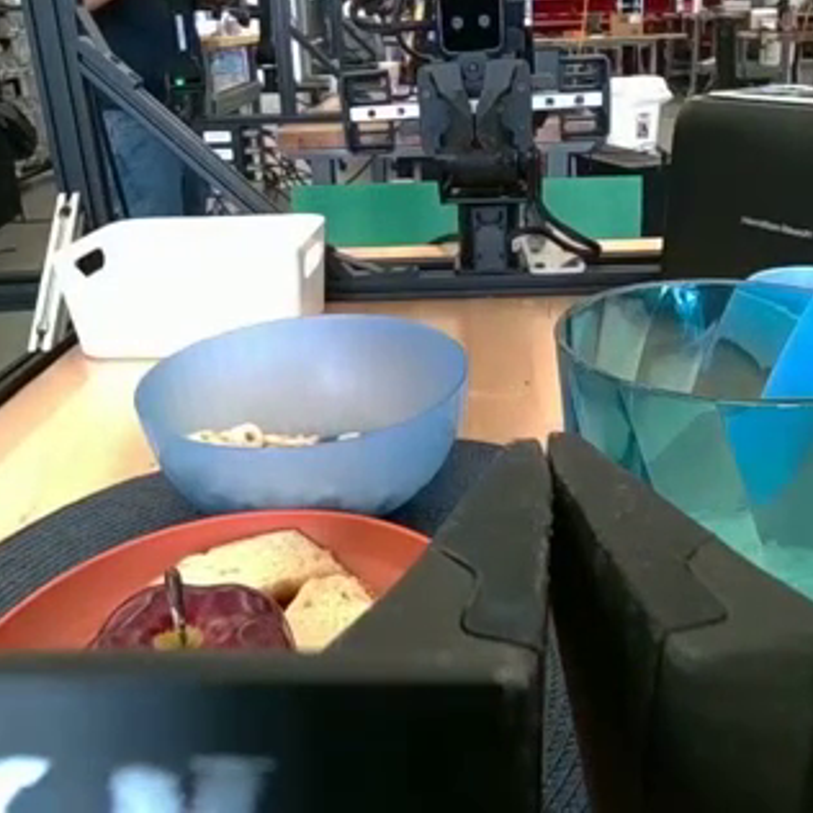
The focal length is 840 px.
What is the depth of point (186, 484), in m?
0.378
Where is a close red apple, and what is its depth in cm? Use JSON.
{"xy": [181, 616], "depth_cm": 22.3}
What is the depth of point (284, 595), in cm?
26.0
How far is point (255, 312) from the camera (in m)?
0.633
